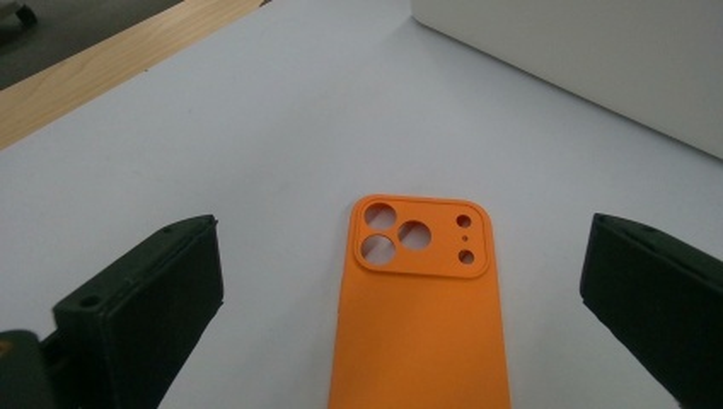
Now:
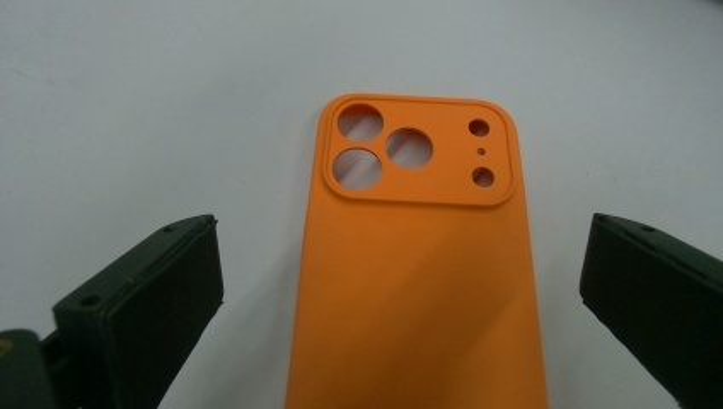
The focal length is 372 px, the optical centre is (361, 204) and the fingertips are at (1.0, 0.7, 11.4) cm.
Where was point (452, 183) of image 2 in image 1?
[444, 260]
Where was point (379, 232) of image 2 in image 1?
[392, 295]
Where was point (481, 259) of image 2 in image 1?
[465, 316]
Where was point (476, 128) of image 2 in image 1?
[462, 221]
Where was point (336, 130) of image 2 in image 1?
[363, 220]
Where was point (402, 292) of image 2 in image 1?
[408, 338]
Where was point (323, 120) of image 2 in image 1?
[354, 212]
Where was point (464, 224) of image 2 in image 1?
[453, 290]
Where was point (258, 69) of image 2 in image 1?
[306, 173]
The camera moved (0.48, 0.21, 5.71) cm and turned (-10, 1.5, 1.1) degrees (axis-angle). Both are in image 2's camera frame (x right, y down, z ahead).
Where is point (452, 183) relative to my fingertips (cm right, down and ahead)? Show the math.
Same point in image 1: (444, 260)
Lens distortion: small
Without the rotation = (444, 260) rotated by (10, -1.5, -1.1) degrees = (433, 193)
Parallax in x = 433 - 452 = -19 px
Pixels from centre = 433 - 361 = 72 px
Depth = (focal length * move right - pixels from centre * move ahead) / parallax = (372 * 0.48 - 72 * 5.71) / (-19) = (178.56 - 411.12) / (-19) = -232.56 / (-19) = 12.2 cm
Right of the camera = (x - centre x) * depth / focal length = (452 - 361) * 12.2 / 372 = 3.0 cm
Down from the camera = (y - centre y) * depth / focal length = (183 - 204) * 12.2 / 372 = -0.7 cm
Offset = (right, down, depth) - fingertips = (3.0, -0.7, 12.2) - (1.0, 0.7, 11.4) = (2.0, -1.4, 0.8) cm
Is that point where the fingertips would close? maybe
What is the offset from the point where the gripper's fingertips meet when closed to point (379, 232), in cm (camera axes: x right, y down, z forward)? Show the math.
Same point in image 1: (392, 295)
Lens distortion: small
Without the rotation = (392, 295) rotated by (10, -1.5, -1.1) degrees = (383, 228)
Parallax in x = 383 - 379 = 4 px, too small to triangulate
Depth by eye: about 12.2 cm
Right of the camera = (x - centre x) * depth / focal length = (379 - 361) * 12.2 / 372 = 0.6 cm
Down from the camera = (y - centre y) * depth / focal length = (232 - 204) * 12.2 / 372 = 0.9 cm
Offset = (right, down, depth) - fingertips = (0.6, 0.9, 12.2) - (1.0, 0.7, 11.4) = (-0.4, 0.2, 0.8) cm
Is that point where the fingertips would close? maybe
